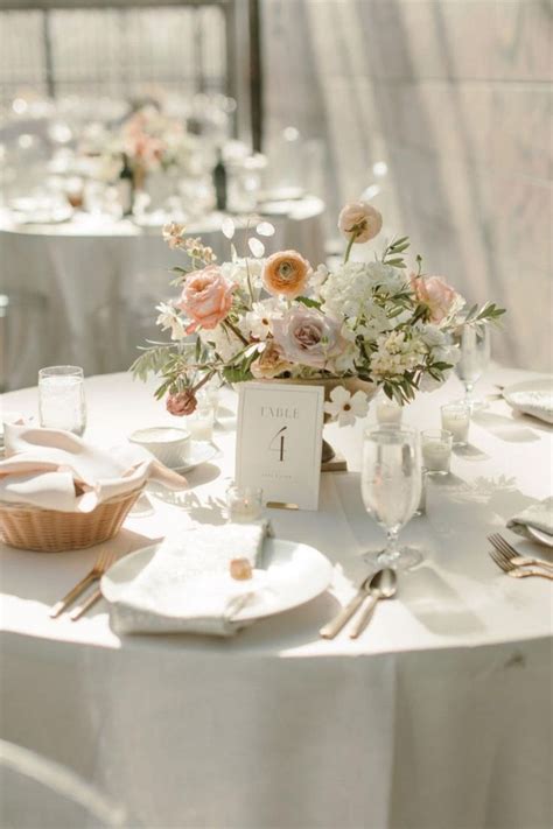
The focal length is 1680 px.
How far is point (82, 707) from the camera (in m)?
1.864
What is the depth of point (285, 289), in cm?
224.4
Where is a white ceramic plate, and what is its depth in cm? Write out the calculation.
Location: (277, 562)
Endpoints: (102, 578), (330, 578)
Span in the image = 330 - 102 = 228 px
Real span ≈ 26.4 cm
Depth = focal length * real span / span in the image = 1680 * 26.4 / 228 = 194.5 cm
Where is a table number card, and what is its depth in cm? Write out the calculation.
Location: (280, 441)
Endpoints: (274, 384), (287, 503)
Span in the image = sqrt((287 - 274)^2 + (503 - 384)^2) = 120 px
Real span ≈ 16.1 cm
Depth = focal length * real span / span in the image = 1680 * 16.1 / 120 = 225.4 cm
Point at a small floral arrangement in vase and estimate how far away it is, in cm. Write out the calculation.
Location: (307, 322)
Endpoints: (160, 322), (503, 311)
Span in the image = sqrt((503 - 160)^2 + (322 - 311)^2) = 343 px
Real span ≈ 46.2 cm
Depth = focal length * real span / span in the image = 1680 * 46.2 / 343 = 226.3 cm
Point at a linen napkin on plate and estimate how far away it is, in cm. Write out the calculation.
Location: (191, 583)
Endpoints: (112, 626), (271, 534)
Span in the image = sqrt((271 - 112)^2 + (626 - 534)^2) = 184 px
Real span ≈ 20.6 cm
Depth = focal length * real span / span in the image = 1680 * 20.6 / 184 = 188.1 cm
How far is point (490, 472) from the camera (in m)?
2.376
